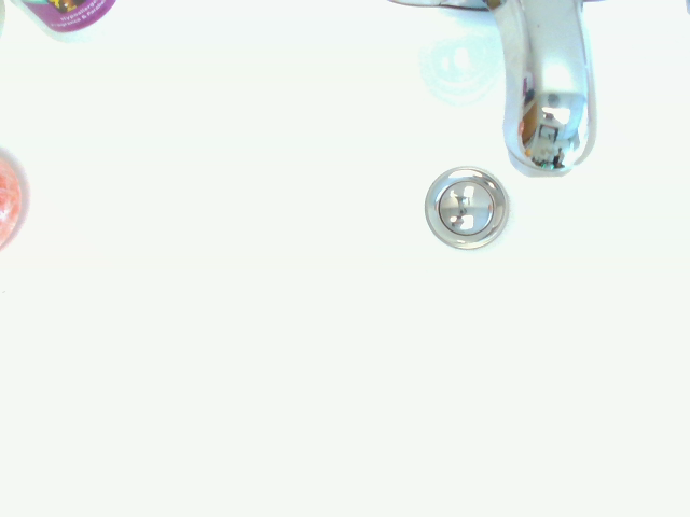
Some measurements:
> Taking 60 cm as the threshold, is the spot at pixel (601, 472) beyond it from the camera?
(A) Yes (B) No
(B) No
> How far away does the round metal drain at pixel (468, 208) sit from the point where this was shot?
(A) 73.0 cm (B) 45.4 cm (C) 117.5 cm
(B) 45.4 cm
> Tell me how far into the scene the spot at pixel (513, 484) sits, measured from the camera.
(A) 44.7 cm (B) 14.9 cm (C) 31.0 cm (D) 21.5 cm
(A) 44.7 cm
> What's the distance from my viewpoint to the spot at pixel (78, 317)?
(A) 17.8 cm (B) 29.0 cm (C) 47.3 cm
(C) 47.3 cm
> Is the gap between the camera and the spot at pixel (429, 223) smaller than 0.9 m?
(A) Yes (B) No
(A) Yes
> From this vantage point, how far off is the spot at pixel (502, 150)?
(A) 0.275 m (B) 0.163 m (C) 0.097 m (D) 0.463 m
(D) 0.463 m
